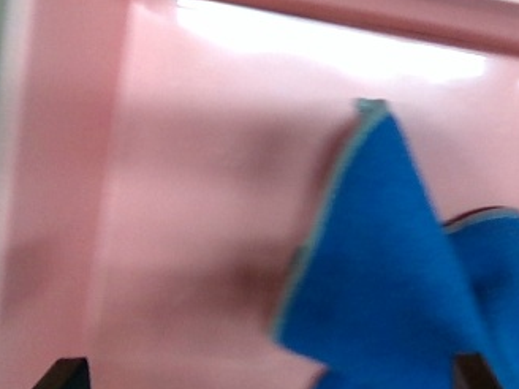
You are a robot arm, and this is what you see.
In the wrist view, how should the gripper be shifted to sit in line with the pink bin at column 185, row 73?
Left by 0.050 metres and up by 0.076 metres
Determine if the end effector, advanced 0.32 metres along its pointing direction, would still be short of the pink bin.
No
